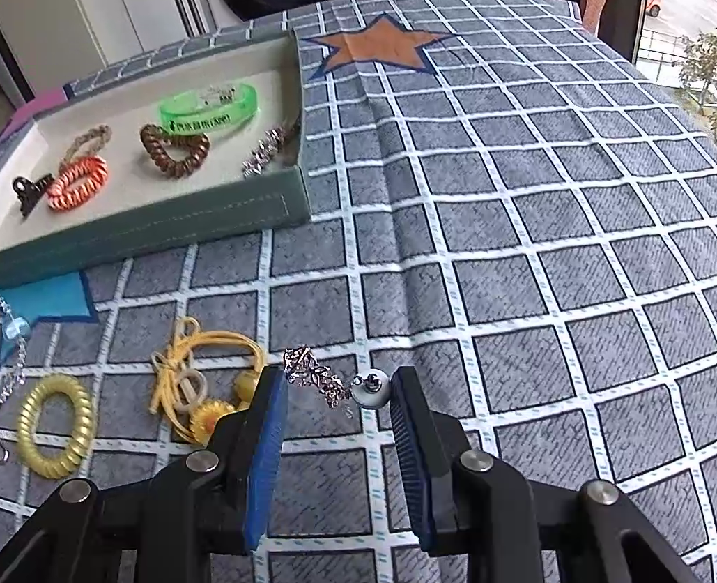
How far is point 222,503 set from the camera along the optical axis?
68 millimetres

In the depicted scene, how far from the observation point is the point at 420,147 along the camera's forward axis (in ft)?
0.801

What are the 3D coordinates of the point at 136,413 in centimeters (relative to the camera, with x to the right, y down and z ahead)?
(-9.8, 5.6, 16.8)

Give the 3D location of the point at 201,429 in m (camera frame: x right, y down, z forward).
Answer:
(-0.059, 0.053, 0.148)

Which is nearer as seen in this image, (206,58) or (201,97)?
(201,97)

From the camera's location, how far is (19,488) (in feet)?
0.477

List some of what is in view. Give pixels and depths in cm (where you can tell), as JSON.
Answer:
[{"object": "checked tablecloth", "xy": [488, 216], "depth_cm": 21.1}, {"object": "silver drop earring", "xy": [331, 381]}]

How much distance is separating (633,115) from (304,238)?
25.7 cm

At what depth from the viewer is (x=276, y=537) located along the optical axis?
134 mm

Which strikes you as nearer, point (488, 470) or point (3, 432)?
point (488, 470)

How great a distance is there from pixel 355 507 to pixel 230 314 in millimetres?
104

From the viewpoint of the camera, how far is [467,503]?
0.070m

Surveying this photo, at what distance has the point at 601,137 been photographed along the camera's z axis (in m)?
0.239

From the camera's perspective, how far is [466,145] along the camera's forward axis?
0.244 metres

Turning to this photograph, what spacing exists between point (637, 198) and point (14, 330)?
385 millimetres

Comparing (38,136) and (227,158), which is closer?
(227,158)

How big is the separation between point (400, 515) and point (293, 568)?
0.138 feet

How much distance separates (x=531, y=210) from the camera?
8.27 inches
